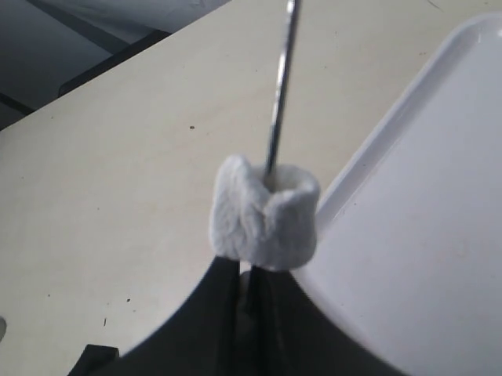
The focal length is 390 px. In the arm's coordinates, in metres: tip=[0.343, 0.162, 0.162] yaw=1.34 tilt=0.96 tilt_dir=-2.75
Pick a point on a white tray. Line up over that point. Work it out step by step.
White tray: at (405, 268)
Going straight down, the gripper lands at: (421, 301)
Error right in the picture ≈ -0.007 m
Error up in the picture ≈ 0.021 m
Picture right, in the arm's axes = (cos(yaw), sin(yaw)) = (cos(1.34), sin(1.34)) = (0.229, 0.973)
Picture up, in the arm's axes = (-sin(yaw), cos(yaw)) = (-0.973, 0.229)
Move = error right × picture right + error up × picture up = -0.007 × (0.229, 0.973) + 0.021 × (-0.973, 0.229) = (-0.022, -0.002) m
New position = tip + move = (0.343, 0.162) + (-0.022, -0.002) = (0.321, 0.160) m
Distance to move = √((-0.022)² + (-0.002)²) = 0.022 m
Lined up before moving (within 0.02 m)? 0.022 ≥ 0.02, so no
